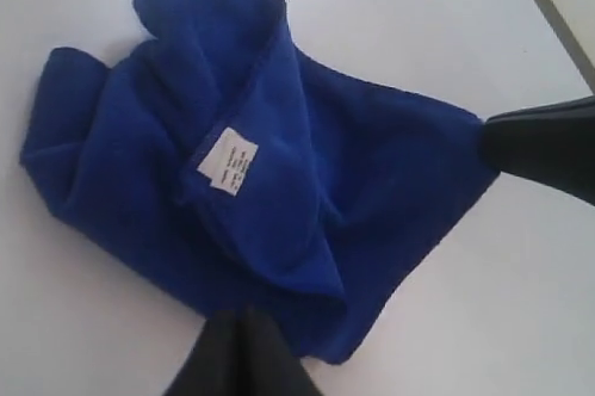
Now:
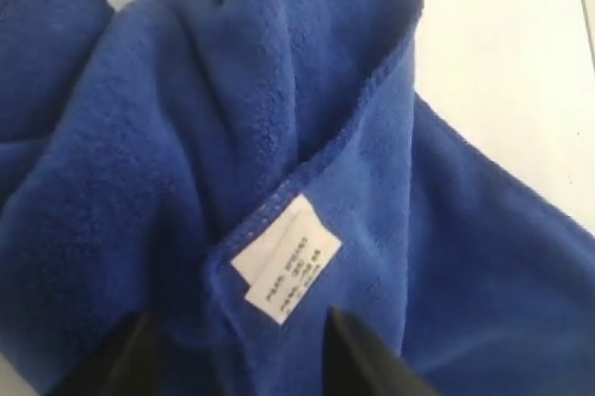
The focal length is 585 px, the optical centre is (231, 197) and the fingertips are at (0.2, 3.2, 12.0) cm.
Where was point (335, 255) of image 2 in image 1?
[257, 153]
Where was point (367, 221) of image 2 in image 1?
[278, 133]
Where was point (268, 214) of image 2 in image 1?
[211, 140]
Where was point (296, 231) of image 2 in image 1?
[229, 145]
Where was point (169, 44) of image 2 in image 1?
[140, 75]
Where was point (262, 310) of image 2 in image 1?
[221, 190]
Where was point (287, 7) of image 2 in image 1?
[199, 36]
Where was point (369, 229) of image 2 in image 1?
[280, 138]
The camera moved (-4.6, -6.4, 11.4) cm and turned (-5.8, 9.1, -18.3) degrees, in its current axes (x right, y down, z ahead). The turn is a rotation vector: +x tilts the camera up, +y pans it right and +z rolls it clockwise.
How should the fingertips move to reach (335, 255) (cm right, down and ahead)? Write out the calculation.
In image 1: (257, 153)
Lens distortion: small
Without the rotation = (257, 153) rotated by (5.8, -9.1, 18.3) degrees = (187, 89)
Shift in y = 89 - 255 = -166 px
Pixels from centre = 89 - 197 = -108 px
Depth = (focal length * move down - pixels from centre * move ahead) / shift = (585 * (-6.4) - (-108) * 11.4) / (-166) = (-3744 - (-1231.2)) / (-166) = -2512.8 / (-166) = 15.1 cm
Right of the camera = (x - centre x) * depth / focal length = (335 - 231) * 15.1 / 585 = 2.7 cm
Down from the camera = (y - centre y) * depth / focal length = (255 - 197) * 15.1 / 585 = 1.5 cm
Offset = (right, down, depth) - fingertips = (2.7, 1.5, 15.1) - (0.2, 3.2, 12.0) = (2.5, -1.7, 3.1) cm
Would the fingertips close on that exact spot? no
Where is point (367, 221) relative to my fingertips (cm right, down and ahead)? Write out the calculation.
In image 1: (278, 133)
Lens distortion: small
Without the rotation = (278, 133) rotated by (5.8, -9.1, 18.3) degrees = (214, 77)
Shift in x = 214 - 367 = -153 px
Pixels from centre = 214 - 231 = -17 px
Depth = (focal length * move right - pixels from centre * move ahead) / shift = (585 * (-4.6) - (-17) * 11.4) / (-153) = (-2691 - (-193.8)) / (-153) = -2497.2 / (-153) = 16.3 cm
Right of the camera = (x - centre x) * depth / focal length = (367 - 231) * 16.3 / 585 = 3.8 cm
Down from the camera = (y - centre y) * depth / focal length = (221 - 197) * 16.3 / 585 = 0.7 cm
Offset = (right, down, depth) - fingertips = (3.8, 0.7, 16.3) - (0.2, 3.2, 12.0) = (3.6, -2.5, 4.3) cm
Would the fingertips close on that exact spot? no
